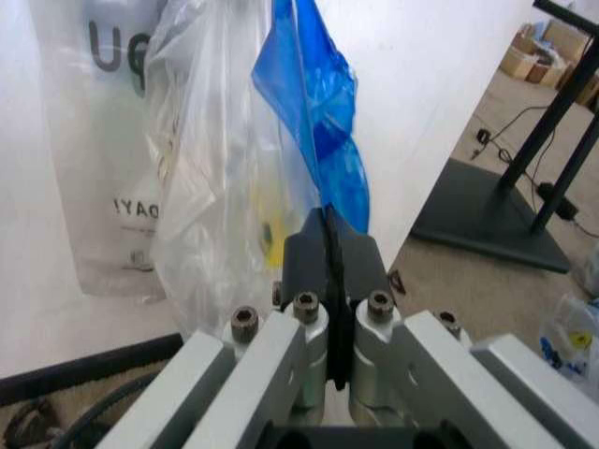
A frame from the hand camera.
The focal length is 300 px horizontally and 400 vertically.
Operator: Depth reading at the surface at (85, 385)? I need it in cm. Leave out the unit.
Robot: 50.7
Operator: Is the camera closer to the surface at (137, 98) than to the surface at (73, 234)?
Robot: Yes
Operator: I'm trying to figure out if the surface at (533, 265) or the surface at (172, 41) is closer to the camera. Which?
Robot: surface at (172, 41)
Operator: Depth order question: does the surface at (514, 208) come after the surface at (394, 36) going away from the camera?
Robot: Yes
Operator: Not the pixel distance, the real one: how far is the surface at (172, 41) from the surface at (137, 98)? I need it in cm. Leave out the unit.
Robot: 5.7
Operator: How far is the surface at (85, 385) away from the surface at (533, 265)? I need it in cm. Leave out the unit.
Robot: 136.7
